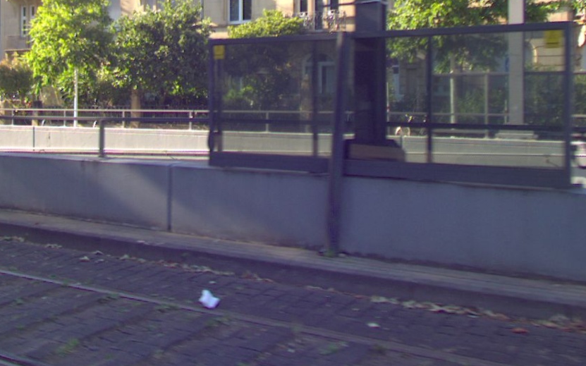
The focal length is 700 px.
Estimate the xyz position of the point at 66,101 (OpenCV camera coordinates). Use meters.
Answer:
(-11.42, -3.92, 34.17)

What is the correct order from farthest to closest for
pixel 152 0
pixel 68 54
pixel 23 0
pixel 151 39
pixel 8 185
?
pixel 23 0
pixel 152 0
pixel 151 39
pixel 68 54
pixel 8 185

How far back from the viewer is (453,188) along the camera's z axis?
5.84 metres

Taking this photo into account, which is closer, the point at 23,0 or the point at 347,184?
the point at 347,184

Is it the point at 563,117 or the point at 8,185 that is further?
the point at 8,185

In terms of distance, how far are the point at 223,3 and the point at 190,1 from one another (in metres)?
2.05

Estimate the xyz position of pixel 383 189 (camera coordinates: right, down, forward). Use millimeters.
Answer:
(708, 38, 6044)

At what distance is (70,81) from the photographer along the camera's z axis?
110ft

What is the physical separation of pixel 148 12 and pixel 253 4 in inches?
423

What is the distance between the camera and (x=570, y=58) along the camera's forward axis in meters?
5.39

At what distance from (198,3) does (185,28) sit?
6.19 m

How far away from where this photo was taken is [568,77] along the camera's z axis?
5509 mm

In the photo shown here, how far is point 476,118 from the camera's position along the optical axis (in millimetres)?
5760

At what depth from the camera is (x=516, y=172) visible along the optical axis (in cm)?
559

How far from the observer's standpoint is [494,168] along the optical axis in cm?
566

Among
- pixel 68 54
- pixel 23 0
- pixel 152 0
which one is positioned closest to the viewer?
pixel 68 54

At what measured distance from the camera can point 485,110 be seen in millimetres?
5676

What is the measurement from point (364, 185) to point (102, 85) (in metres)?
29.6

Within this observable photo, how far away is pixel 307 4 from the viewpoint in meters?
34.8

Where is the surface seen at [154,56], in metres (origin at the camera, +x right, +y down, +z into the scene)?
(-6.14, -5.41, 30.54)

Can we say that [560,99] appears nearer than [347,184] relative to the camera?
Yes

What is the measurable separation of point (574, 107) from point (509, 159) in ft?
1.85

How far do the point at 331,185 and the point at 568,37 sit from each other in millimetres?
2114
